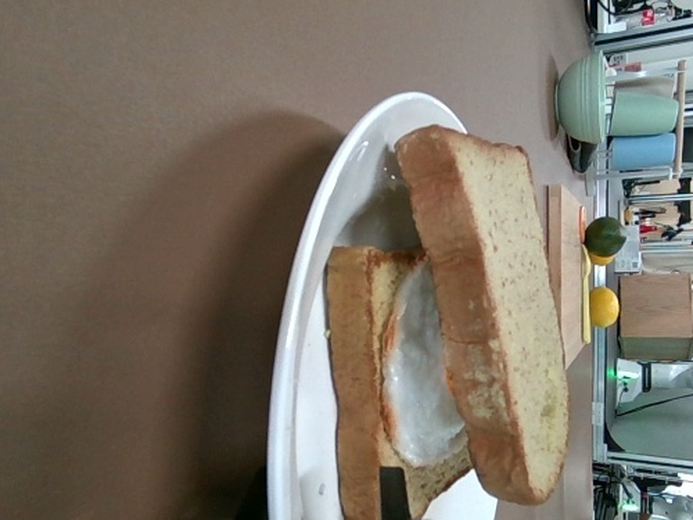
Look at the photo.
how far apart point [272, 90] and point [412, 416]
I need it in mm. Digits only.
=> 120
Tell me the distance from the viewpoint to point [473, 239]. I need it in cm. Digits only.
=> 17.2
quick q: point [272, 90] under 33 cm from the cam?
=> Yes
